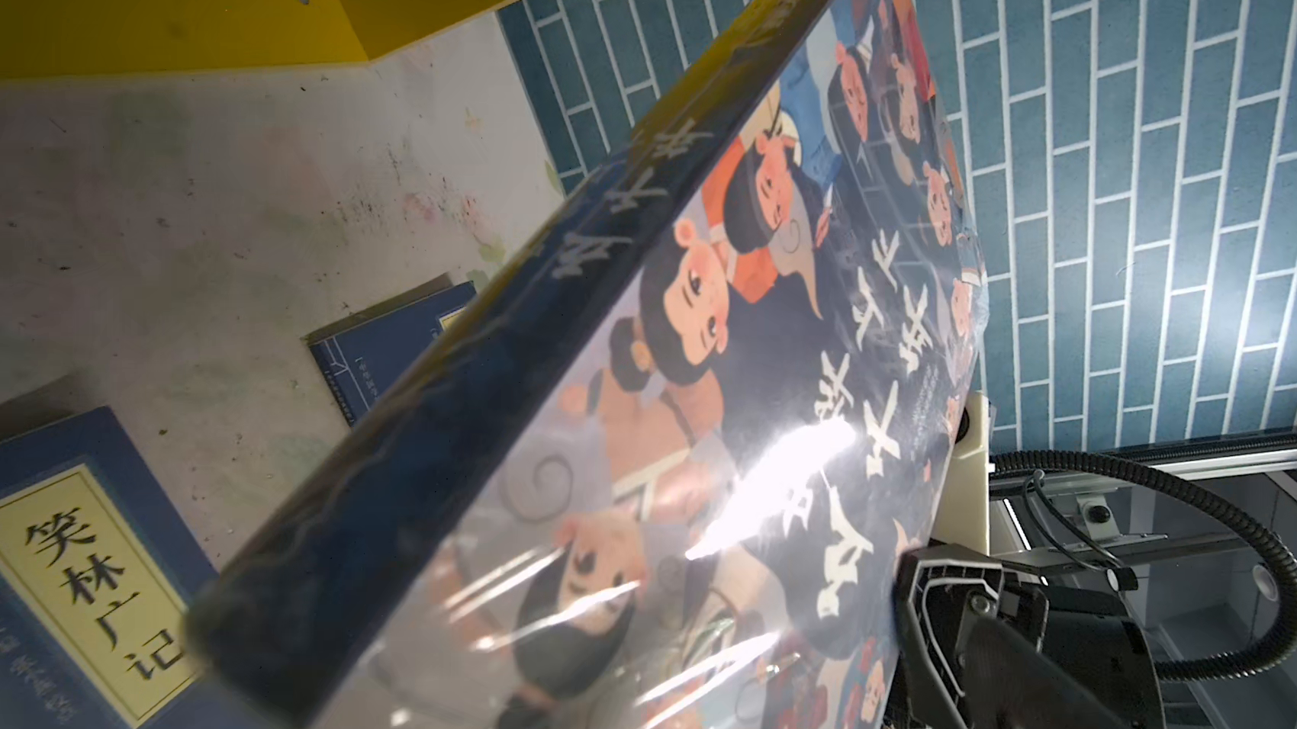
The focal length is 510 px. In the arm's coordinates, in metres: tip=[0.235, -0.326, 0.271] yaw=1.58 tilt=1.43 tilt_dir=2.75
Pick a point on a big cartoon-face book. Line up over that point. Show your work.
Big cartoon-face book: pixel (735, 414)
Going straight down, the gripper lands at: (708, 646)
Gap right in the picture ≈ -0.018 m (as if seen from straight overhead; perspective puts the point's pixel right of the landing spot)
Gap up in the picture ≈ 0.033 m
Picture right, in the arm's axes = (cos(yaw), sin(yaw)) = (cos(1.58), sin(1.58)) = (-0.009, 1.000)
Picture up, in the arm's axes = (-sin(yaw), cos(yaw)) = (-1.000, -0.009)
Move = gap right × picture right + gap up × picture up = -0.018 × (-0.009, 1.000) + 0.033 × (-1.000, -0.009) = (-0.033, -0.018) m
Target = tip + move = (0.235, -0.326) + (-0.033, -0.018) = (0.202, -0.344) m
Length of the move = √((-0.033)² + (-0.018)²) = 0.038 m
Lined up before moving (within 0.02 m)? 0.038 ≥ 0.02, so no
